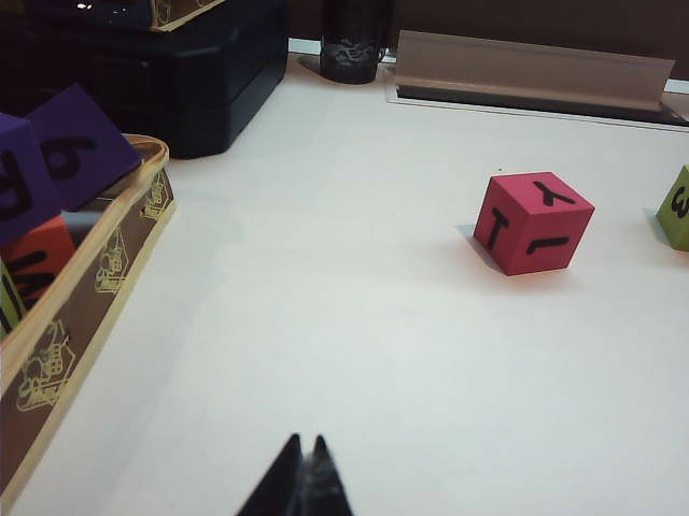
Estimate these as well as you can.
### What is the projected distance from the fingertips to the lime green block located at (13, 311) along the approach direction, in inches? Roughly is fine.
5 in

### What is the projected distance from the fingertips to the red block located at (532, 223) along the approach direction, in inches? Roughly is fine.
9 in

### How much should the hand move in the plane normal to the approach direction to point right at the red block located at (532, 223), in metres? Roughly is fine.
0.12 m to the right, 0.05 m down

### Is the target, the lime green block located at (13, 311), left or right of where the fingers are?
left

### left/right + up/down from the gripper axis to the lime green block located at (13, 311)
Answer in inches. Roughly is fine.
6 in to the left, 2 in down

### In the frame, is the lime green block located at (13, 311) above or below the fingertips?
above

